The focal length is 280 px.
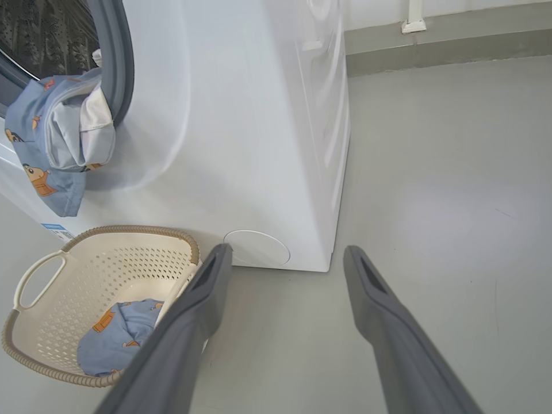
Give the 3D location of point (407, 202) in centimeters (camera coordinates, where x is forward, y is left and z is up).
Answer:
(54.0, -25.2, 0.8)

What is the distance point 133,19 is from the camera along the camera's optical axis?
0.779 feet

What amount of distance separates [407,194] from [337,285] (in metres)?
0.237

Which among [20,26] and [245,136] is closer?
[245,136]

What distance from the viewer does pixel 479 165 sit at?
1.830ft

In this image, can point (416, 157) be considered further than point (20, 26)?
Yes

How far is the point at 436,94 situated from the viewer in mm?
750

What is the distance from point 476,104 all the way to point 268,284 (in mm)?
663

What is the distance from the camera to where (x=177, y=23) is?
0.732 ft

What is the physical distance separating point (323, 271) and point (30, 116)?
1.502 feet

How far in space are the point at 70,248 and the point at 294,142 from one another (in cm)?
45.0

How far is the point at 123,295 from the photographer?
0.565 metres

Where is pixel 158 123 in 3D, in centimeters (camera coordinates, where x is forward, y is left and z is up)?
(31.8, 13.1, 9.4)

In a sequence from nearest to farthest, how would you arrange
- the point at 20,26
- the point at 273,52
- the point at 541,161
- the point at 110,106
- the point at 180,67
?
the point at 273,52 → the point at 180,67 → the point at 110,106 → the point at 20,26 → the point at 541,161

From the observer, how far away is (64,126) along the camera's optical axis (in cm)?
30.1

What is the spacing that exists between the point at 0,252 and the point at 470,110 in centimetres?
131.0

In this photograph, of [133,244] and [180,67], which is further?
[133,244]

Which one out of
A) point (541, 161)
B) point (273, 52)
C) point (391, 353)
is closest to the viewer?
point (391, 353)

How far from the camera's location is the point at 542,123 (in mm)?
586

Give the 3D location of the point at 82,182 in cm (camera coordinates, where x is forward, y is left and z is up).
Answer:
(37.0, 25.4, 3.2)

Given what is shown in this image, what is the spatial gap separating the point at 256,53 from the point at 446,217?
0.443 metres

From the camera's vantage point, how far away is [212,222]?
0.419m

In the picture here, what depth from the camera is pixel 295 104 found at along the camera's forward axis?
0.862ft
